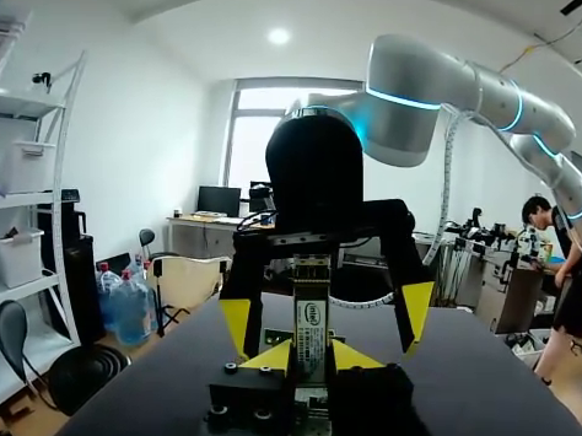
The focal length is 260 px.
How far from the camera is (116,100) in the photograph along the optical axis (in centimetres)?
171.4

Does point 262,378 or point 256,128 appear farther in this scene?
point 256,128

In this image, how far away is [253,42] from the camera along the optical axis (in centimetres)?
216.4

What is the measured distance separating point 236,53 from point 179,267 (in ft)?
7.770

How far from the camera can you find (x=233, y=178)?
133.08 inches

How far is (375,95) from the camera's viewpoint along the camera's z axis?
0.872ft

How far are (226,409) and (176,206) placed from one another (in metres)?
3.080

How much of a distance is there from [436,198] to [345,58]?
189.3 centimetres

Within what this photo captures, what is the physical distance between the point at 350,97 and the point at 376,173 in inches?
107.68

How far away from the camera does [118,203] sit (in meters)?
1.969

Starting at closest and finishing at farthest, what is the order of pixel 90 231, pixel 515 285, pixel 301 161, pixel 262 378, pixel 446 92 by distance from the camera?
pixel 262 378
pixel 301 161
pixel 446 92
pixel 515 285
pixel 90 231

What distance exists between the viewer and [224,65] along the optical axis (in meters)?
2.683

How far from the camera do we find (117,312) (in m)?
1.372

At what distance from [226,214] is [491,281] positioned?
2.925 m

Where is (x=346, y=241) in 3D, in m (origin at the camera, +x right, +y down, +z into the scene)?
(0.042, 0.017, 0.190)

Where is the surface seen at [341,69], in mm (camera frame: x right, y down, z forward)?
(545, -1728, 2585)

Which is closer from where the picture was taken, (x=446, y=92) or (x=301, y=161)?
(x=301, y=161)

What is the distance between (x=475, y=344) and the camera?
38.5 centimetres

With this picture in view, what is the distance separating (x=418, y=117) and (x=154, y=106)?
2.716m

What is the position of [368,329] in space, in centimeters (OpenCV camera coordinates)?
(16.0, 23.0, 48.1)

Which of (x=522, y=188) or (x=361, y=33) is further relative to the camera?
(x=522, y=188)

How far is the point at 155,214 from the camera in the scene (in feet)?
8.201

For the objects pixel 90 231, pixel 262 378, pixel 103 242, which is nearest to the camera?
pixel 262 378
